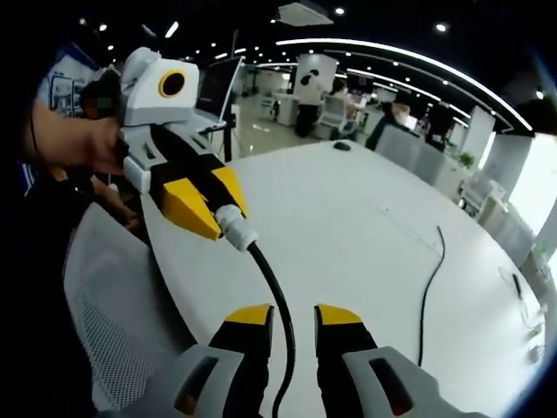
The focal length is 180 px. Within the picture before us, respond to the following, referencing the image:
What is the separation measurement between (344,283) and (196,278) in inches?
10.84

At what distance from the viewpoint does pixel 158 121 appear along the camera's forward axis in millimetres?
124

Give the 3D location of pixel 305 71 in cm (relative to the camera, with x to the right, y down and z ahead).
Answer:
(54.2, -411.4, 401.9)

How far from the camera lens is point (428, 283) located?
0.333m

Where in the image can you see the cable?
[274, 278]

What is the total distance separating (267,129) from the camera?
354.3cm

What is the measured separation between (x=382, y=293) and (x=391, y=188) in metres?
0.509

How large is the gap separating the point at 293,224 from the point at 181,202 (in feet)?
1.122

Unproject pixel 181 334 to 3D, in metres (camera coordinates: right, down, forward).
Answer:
(-0.169, 0.189, 0.215)

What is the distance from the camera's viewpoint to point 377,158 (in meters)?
0.932

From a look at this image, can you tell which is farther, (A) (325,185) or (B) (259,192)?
(A) (325,185)

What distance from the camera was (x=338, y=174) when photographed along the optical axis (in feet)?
2.202

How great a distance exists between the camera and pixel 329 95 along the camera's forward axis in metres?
2.447

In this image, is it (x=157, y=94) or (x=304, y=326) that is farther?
(x=304, y=326)

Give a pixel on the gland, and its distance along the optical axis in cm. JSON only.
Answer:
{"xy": [235, 225], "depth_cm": 10.7}

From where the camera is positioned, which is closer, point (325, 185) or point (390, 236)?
point (390, 236)

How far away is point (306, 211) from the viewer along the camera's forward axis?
47.5 cm

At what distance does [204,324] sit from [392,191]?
0.747 meters

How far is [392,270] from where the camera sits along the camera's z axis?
359 millimetres
